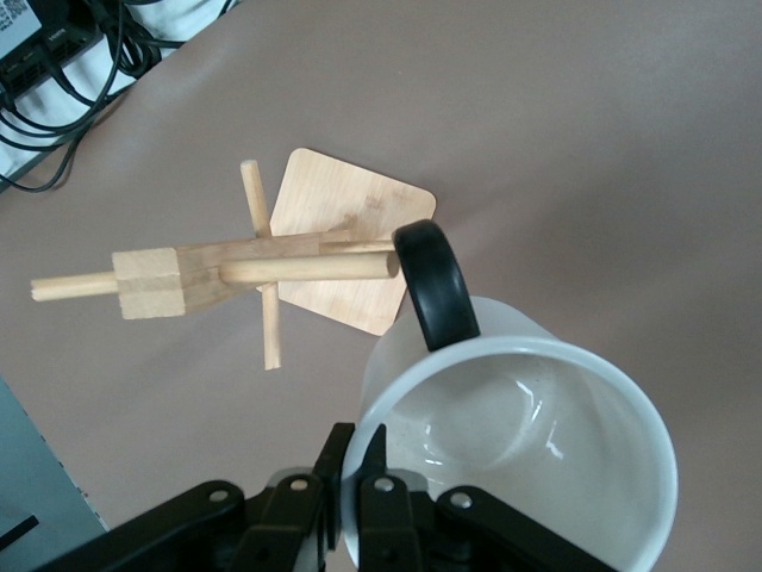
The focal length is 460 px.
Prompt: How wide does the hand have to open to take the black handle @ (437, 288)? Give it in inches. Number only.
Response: 0.6

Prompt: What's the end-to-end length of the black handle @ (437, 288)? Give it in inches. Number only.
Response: 1.5

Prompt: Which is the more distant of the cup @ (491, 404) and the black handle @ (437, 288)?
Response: cup

